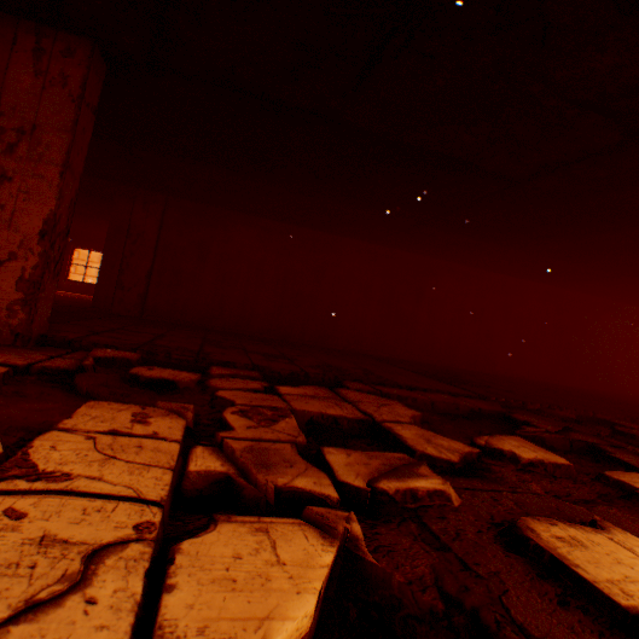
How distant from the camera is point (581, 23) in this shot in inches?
91.1

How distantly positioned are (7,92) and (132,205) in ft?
16.4

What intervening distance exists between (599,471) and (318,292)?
7104 mm

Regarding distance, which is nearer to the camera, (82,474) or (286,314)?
(82,474)

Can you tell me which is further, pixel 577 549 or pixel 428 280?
pixel 428 280

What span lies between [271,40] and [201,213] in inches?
229

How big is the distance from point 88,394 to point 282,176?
14.4ft

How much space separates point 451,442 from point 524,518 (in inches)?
34.3

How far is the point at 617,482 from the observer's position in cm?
222

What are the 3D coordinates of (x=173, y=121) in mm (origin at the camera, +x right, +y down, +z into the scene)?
(-1789, -2437, 4594)

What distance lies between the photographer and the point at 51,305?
360cm

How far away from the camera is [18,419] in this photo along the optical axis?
1880 millimetres

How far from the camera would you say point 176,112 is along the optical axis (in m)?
4.36

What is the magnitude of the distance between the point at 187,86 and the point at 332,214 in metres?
3.98

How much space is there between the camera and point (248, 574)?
983mm

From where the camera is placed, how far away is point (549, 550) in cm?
127

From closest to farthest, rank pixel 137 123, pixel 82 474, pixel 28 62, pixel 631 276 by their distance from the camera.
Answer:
pixel 82 474 → pixel 28 62 → pixel 137 123 → pixel 631 276

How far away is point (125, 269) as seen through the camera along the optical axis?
8.00 metres

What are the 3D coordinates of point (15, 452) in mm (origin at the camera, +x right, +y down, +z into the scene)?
(-1255, 541, 1651)

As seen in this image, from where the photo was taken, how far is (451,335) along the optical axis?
32.8 feet

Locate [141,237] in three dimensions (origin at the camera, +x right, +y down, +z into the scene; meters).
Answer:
(-3.73, -1.75, 8.06)

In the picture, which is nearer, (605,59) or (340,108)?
(605,59)

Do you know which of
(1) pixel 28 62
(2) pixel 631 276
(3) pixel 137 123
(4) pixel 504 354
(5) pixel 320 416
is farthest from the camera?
(4) pixel 504 354
